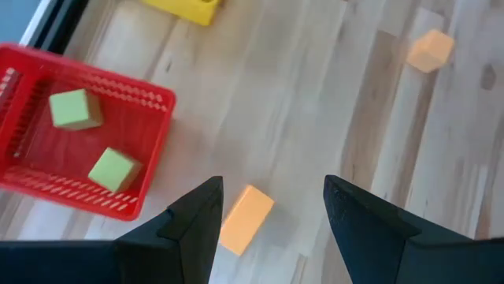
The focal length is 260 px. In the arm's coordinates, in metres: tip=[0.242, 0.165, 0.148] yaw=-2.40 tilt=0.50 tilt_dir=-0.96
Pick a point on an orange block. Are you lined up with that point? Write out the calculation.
Orange block: pixel (246, 218)
Where the gripper would land: (254, 185)
Error right in the image ≈ -0.008 m
Error up in the image ≈ -0.031 m
Image right, in the arm's axes = (cos(yaw), sin(yaw)) = (cos(-2.40), sin(-2.40)) = (-0.737, -0.675)
Image up, in the arm's axes = (-sin(yaw), cos(yaw)) = (0.675, -0.737)
Move = error right × image right + error up × image up = -0.008 × (-0.737, -0.675) + (-0.031) × (0.675, -0.737) = (-0.015, 0.028) m
New position = tip + move = (0.242, 0.165) + (-0.015, 0.028) = (0.227, 0.193) m
Distance to move = √((-0.015)² + 0.028²) = 0.032 m
Lined up (within 0.02 m)? 0.032 ≥ 0.02, so no
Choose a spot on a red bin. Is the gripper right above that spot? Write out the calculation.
Red bin: pixel (87, 150)
Where the gripper would land: (254, 185)
Error right in the image ≈ -0.170 m
Error up in the image ≈ 0.035 m
Image right, in the arm's axes = (cos(yaw), sin(yaw)) = (cos(-2.40), sin(-2.40)) = (-0.737, -0.675)
Image up, in the arm's axes = (-sin(yaw), cos(yaw)) = (0.675, -0.737)
Move = error right × image right + error up × image up = -0.170 × (-0.737, -0.675) + 0.035 × (0.675, -0.737) = (0.149, 0.089) m
New position = tip + move = (0.242, 0.165) + (0.149, 0.089) = (0.391, 0.254) m
Distance to move = √(0.149² + 0.089²) = 0.174 m
Lined up (within 0.02 m)? 0.174 ≥ 0.02, so no
